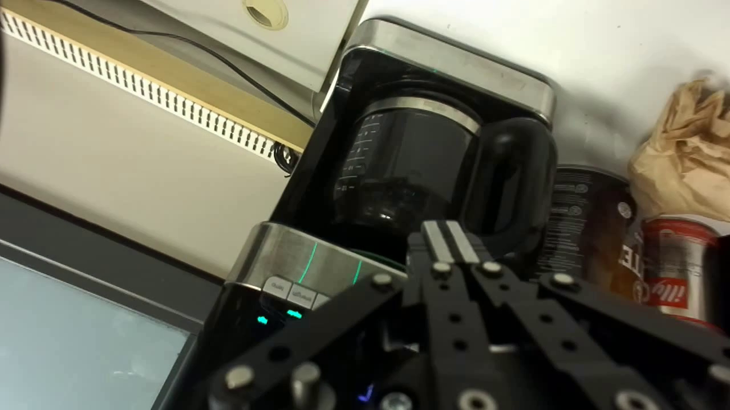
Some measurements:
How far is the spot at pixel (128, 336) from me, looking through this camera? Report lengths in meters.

Approx. 0.670 m

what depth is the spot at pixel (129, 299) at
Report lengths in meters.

Approx. 0.613 m

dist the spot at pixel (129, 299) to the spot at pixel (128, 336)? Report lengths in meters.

Approx. 0.099 m

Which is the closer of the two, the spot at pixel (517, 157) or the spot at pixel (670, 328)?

The spot at pixel (670, 328)

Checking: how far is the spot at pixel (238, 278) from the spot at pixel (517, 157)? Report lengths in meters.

Approx. 0.231 m

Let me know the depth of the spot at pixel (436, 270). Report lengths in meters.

Approx. 0.127 m

